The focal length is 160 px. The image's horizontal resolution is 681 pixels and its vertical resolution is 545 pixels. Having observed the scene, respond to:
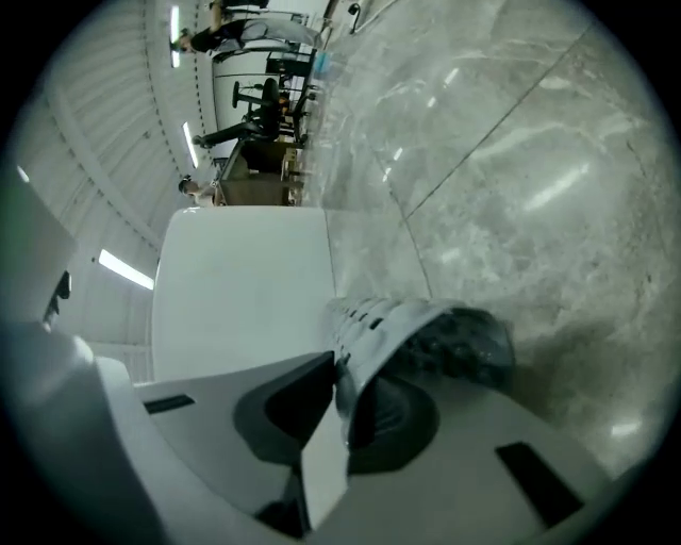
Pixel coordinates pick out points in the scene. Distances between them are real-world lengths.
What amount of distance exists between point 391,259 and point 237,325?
41.5 cm

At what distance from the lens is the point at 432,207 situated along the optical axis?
157mm

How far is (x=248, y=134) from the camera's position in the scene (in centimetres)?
113.7

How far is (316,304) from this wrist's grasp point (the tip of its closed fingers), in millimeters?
367

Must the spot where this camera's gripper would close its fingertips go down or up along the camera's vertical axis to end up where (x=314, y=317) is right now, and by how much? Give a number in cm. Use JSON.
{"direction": "down", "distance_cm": 8.1}

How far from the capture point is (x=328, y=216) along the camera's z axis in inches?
22.00

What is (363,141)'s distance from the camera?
0.954 ft

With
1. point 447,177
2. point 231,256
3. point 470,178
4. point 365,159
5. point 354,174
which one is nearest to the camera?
point 470,178

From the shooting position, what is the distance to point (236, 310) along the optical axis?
1.261ft

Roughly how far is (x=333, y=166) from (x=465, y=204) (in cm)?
50.1

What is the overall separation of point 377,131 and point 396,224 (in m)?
0.195

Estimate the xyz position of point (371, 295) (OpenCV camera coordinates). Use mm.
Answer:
(51, 44, 286)

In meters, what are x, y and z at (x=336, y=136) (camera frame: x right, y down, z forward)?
(-0.024, -0.465, 0.456)

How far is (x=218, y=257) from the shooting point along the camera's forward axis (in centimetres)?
41.2

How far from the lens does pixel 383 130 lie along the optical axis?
8.74 inches

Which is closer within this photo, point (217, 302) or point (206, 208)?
point (217, 302)

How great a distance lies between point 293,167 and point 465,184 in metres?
2.340

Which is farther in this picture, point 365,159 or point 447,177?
point 365,159

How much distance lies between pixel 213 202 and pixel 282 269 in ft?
6.664

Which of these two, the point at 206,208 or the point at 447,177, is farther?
the point at 206,208

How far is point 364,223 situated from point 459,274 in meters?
0.212

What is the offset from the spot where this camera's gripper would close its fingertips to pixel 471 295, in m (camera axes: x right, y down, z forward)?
(0.121, -0.032, 0.013)

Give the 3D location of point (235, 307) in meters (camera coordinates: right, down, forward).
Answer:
(-0.298, 0.099, 0.387)

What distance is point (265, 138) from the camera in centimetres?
125.1

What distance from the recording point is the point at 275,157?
1.637m

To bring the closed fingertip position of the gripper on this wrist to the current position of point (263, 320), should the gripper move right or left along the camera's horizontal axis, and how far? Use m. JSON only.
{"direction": "left", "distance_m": 0.213}

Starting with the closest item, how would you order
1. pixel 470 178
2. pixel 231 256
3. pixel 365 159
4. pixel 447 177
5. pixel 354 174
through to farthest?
pixel 470 178, pixel 447 177, pixel 365 159, pixel 354 174, pixel 231 256
